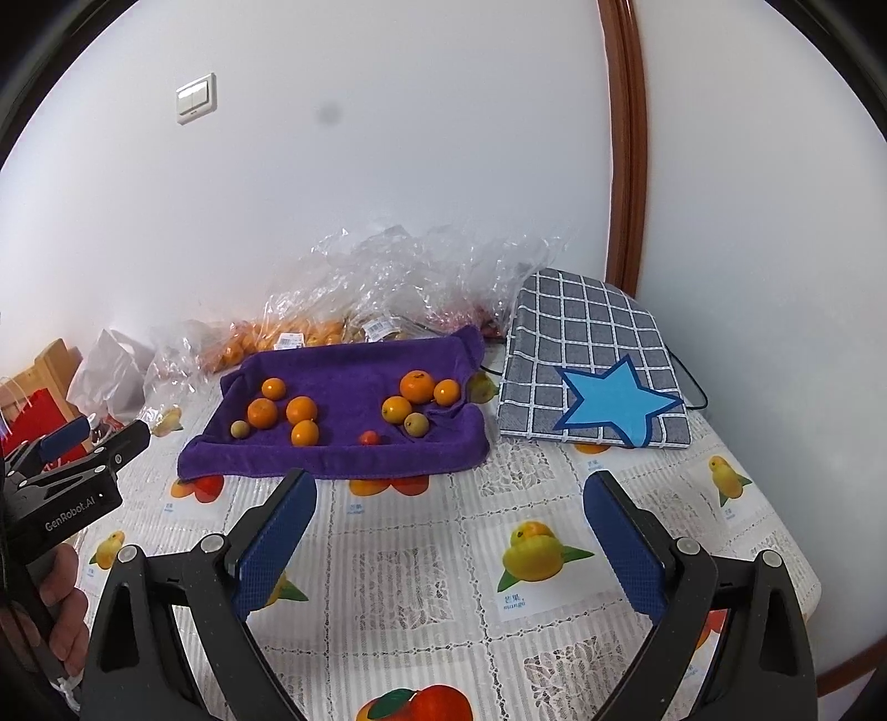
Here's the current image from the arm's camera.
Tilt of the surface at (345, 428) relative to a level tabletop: 1°
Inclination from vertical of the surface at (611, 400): 87°
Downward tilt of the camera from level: 33°
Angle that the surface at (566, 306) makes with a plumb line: 67°
